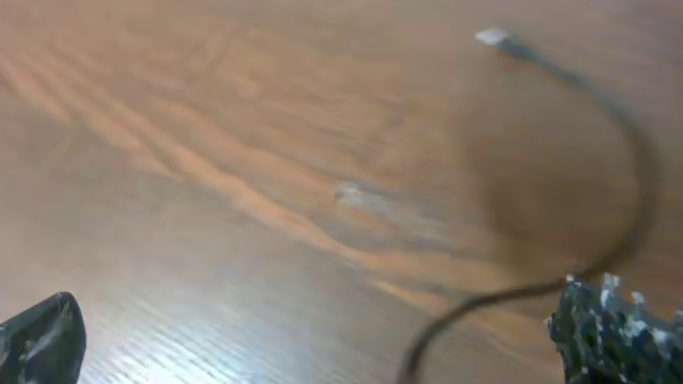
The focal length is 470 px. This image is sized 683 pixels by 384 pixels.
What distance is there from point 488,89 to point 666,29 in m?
0.12

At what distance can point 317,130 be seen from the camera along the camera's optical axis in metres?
0.32

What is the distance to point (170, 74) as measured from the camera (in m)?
0.35

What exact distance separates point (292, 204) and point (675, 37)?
0.27 metres

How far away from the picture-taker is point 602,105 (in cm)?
30.4

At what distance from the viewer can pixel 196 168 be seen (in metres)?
0.32

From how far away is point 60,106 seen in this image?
0.35 m

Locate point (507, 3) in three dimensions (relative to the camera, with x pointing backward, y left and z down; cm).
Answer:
(-33.2, -11.6, -13.2)

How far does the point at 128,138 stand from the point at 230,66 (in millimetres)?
92

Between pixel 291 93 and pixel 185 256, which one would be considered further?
pixel 291 93

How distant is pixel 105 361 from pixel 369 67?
260 millimetres

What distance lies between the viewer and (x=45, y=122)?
1.142ft

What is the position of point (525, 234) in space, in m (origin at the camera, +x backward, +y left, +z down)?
(-0.287, -0.107, 0.025)

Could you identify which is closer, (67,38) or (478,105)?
(478,105)

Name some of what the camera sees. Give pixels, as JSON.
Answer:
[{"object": "cable", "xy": [647, 182]}]

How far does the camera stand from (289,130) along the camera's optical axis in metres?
0.32

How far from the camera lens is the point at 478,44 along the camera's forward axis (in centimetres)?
32.5

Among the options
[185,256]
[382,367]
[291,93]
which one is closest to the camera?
[382,367]
